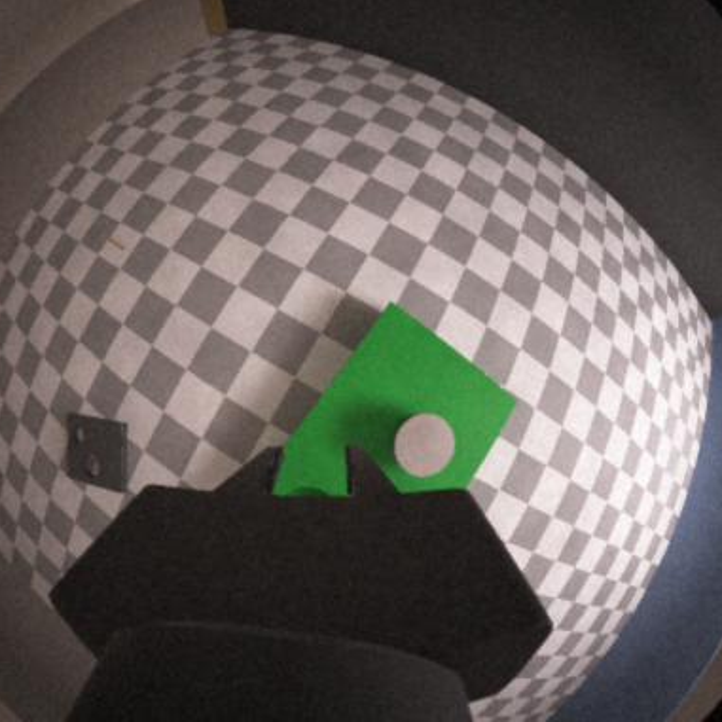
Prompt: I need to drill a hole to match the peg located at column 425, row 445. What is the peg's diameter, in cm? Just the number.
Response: 4.5

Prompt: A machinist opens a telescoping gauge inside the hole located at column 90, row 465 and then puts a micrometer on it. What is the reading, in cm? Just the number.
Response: 2.3

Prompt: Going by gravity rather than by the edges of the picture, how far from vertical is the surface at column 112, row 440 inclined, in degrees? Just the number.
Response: 88

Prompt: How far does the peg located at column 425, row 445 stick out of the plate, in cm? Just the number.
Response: 2.1

